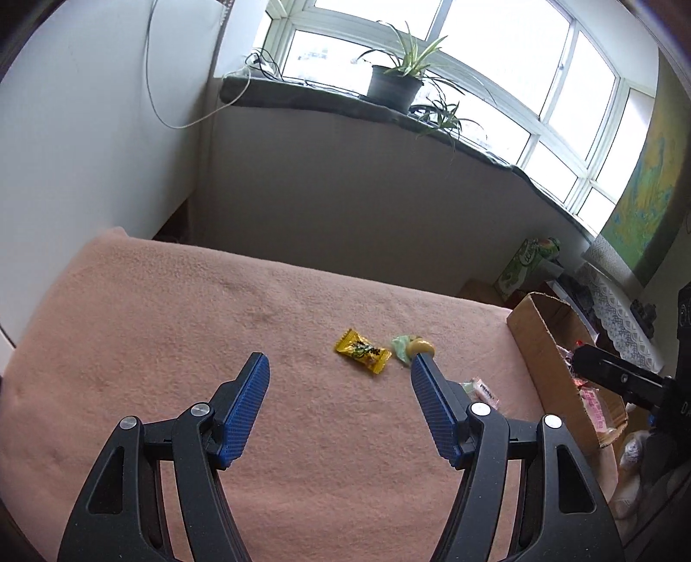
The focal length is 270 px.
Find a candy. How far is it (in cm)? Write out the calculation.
Position in the image: (358, 348)
Opposite edges: (341, 338), (384, 364)
Size in the image = √((384 - 341)² + (364 - 338)²) = 50 px
Physical size ≈ 4.8 cm
Depth = focal length × physical size / size in the image = 270 × 4.8 / 50 = 25.9 cm
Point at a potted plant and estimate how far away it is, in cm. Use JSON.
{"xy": [394, 86], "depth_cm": 53.1}
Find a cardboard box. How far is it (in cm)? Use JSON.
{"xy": [543, 323], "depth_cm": 27.8}
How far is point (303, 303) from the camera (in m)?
0.271
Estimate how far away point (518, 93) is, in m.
1.015
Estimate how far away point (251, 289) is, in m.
0.261
